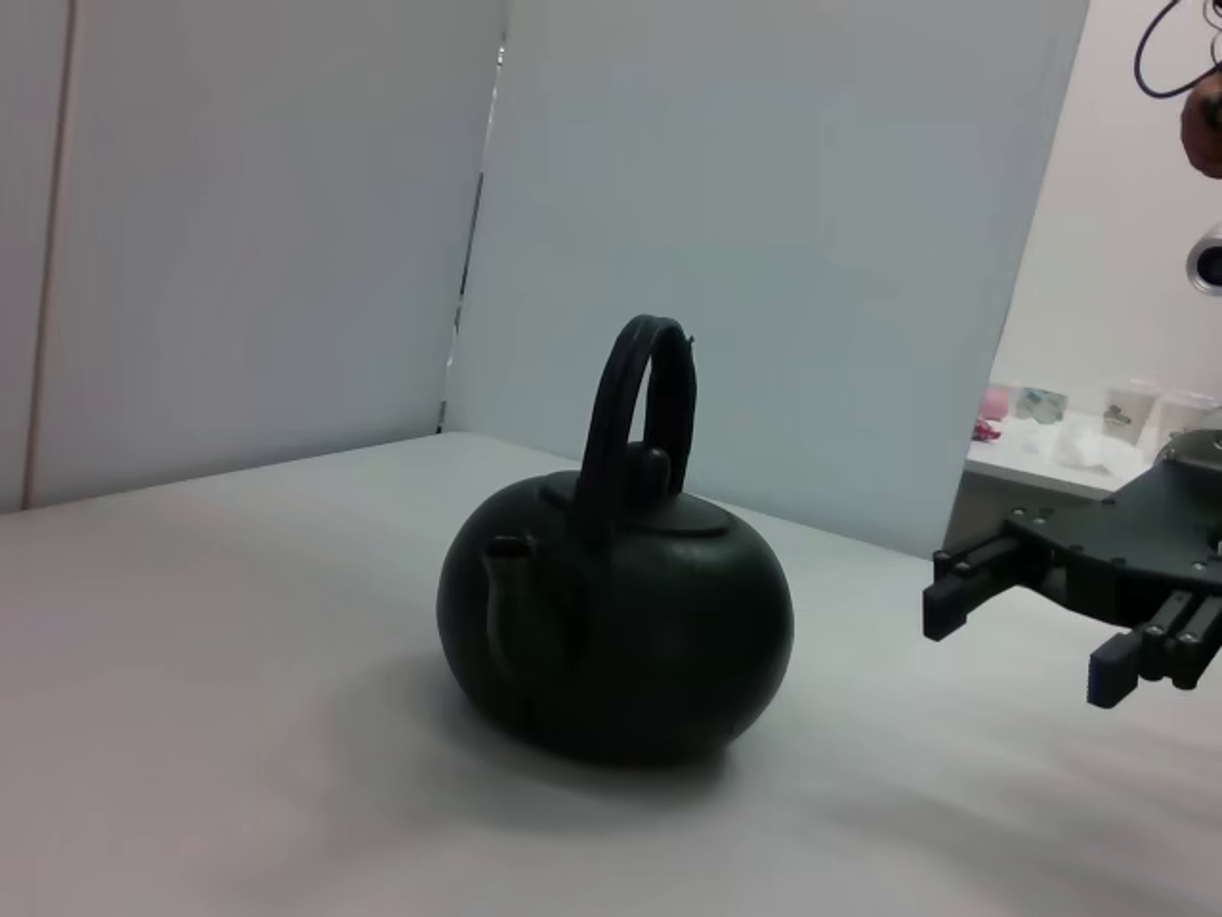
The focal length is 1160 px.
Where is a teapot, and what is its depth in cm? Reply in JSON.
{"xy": [617, 612], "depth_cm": 39.0}
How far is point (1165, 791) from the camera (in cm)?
49.2
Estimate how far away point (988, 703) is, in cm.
55.5
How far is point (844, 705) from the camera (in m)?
0.516
